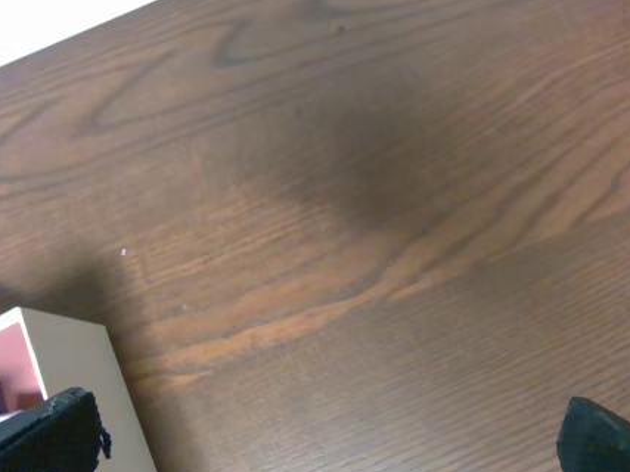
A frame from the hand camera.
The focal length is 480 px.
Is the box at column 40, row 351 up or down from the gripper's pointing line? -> Shift down.
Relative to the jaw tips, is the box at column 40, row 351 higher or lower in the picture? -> The box at column 40, row 351 is higher in the picture.
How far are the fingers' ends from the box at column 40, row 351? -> Distance is 25.0 centimeters.
